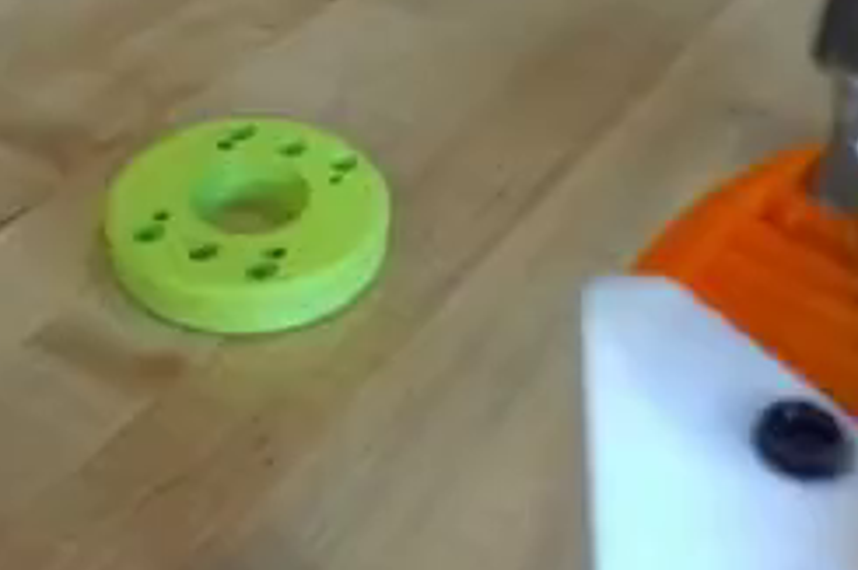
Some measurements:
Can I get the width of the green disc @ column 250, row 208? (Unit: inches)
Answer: around 3.4 inches
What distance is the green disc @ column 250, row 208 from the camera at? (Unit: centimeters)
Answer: around 42.2 centimeters
